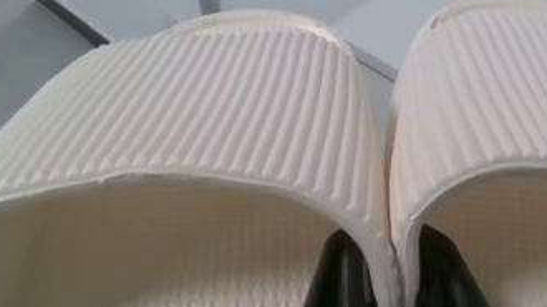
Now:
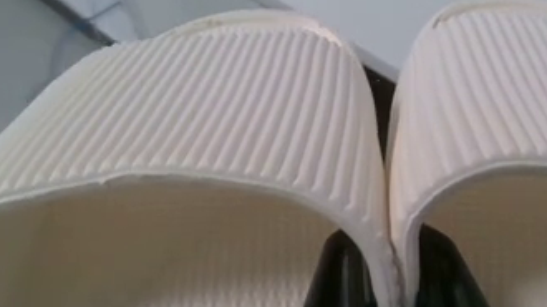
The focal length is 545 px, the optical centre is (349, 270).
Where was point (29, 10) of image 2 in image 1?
hidden
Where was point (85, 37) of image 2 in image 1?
hidden
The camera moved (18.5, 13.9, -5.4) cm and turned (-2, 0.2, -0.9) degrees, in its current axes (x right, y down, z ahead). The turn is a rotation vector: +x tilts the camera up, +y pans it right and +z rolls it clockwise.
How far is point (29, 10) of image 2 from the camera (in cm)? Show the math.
In image 1: hidden, so can't triangulate
Depth by eye ≈ 163.7 cm
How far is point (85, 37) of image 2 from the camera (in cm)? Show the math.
In image 1: hidden, so can't triangulate
Depth by eye ≈ 157.1 cm
